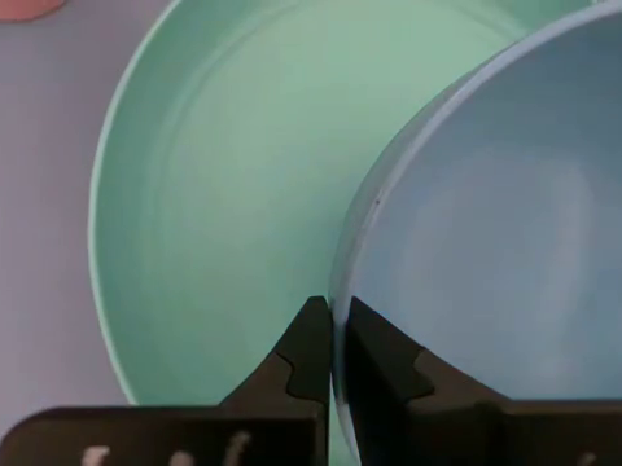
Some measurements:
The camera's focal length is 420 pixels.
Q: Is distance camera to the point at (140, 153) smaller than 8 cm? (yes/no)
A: no
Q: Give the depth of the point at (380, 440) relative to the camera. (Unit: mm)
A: roughly 70 mm
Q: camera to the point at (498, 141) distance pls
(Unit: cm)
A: roughly 12.1 cm
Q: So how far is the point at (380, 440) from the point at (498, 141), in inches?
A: roughly 3.5 in
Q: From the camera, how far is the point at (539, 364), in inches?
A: roughly 5.6 in
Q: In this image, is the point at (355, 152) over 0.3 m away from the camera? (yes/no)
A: no
